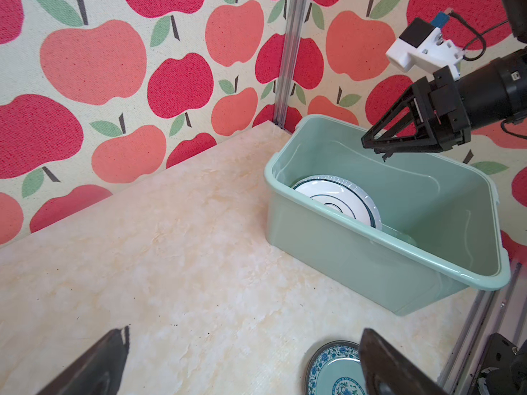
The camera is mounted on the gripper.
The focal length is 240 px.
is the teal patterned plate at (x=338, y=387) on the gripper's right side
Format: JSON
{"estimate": true}
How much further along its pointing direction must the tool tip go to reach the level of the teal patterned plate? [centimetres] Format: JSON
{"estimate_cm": 15.5}
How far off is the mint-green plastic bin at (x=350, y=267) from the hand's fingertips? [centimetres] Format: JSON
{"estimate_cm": 39.5}
